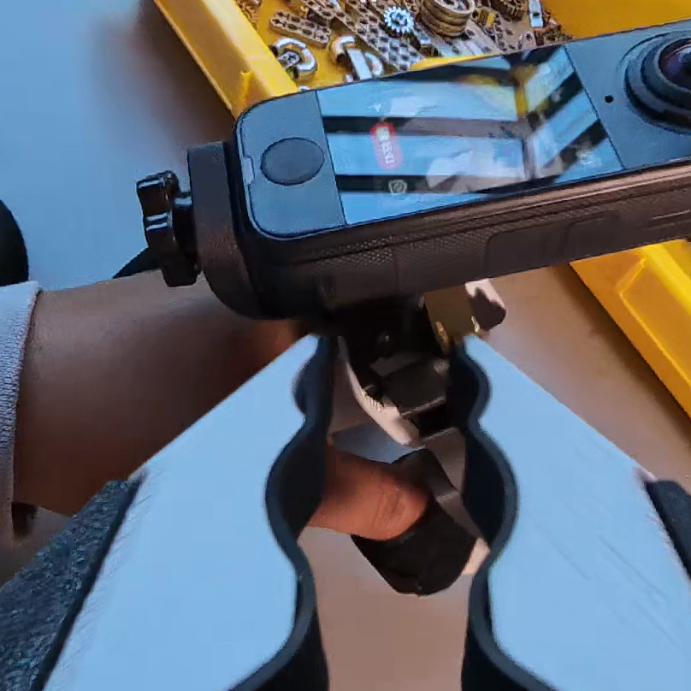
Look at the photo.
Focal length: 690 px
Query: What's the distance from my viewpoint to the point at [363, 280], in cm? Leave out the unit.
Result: 13.6
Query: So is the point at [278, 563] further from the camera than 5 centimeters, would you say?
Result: Yes.
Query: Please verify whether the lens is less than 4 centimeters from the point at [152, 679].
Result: No.
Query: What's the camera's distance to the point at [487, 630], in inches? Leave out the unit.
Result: 2.8
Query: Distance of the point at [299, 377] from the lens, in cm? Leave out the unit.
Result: 11.9
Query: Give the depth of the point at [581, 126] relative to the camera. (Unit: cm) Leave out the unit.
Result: 13.5
